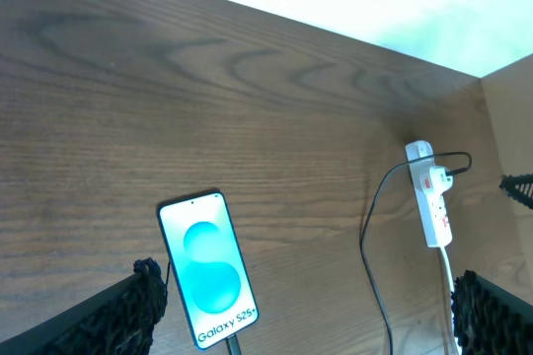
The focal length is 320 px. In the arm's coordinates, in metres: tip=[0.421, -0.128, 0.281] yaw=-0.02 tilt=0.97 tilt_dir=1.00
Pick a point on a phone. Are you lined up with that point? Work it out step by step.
Phone: at (193, 215)
Spot straight below the gripper: (132, 283)
Offset right in the image ≈ 0.048 m
Offset up in the image ≈ 0.072 m
Image right, in the arm's axes = (cos(yaw), sin(yaw)) = (cos(-0.02), sin(-0.02)) = (1.000, -0.020)
Image up, in the arm's axes = (-sin(yaw), cos(yaw)) = (0.020, 1.000)
Move = offset right * image right + offset up * image up = 0.048 * (1.000, -0.020) + 0.072 * (0.020, 1.000) = (0.049, 0.071) m
Goal = tip + move = (0.421, -0.128) + (0.049, 0.071) = (0.470, -0.057) m
Distance to move = sqrt(0.049^2 + 0.071^2) = 0.086 m
Lined up (within 0.02 m)? 0.086 >= 0.02, so no
